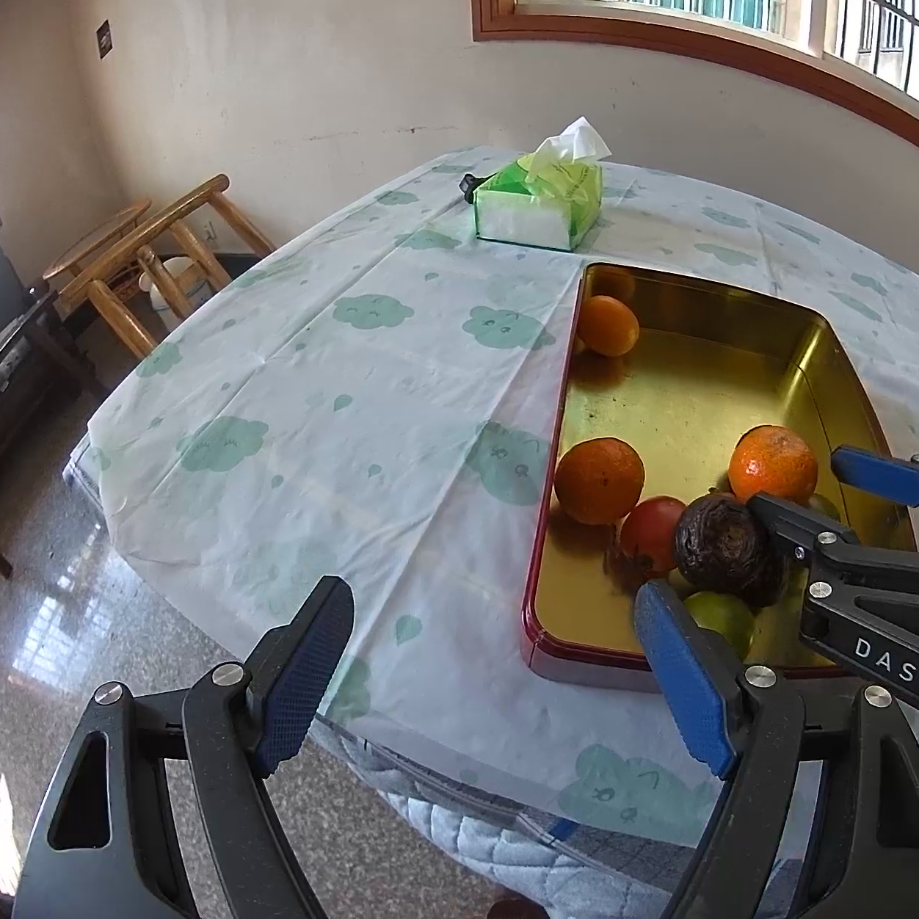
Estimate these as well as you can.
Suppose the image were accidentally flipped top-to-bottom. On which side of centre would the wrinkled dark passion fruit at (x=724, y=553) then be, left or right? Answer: Right
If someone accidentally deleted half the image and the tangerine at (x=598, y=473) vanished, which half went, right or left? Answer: Right
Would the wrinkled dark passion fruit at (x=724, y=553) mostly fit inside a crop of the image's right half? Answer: Yes
